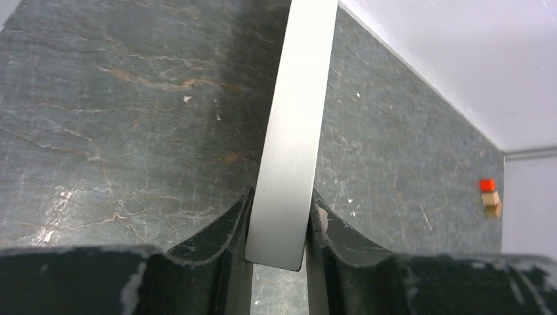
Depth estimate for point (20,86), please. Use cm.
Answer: The depth is 27.9 centimetres.
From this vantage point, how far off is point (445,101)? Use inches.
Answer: About 28.2 inches.
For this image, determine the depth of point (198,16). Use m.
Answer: Depth: 0.388 metres.
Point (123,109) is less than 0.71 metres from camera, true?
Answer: Yes
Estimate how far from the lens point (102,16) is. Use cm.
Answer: Maybe 32.5 centimetres.
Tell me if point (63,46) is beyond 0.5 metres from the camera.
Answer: No
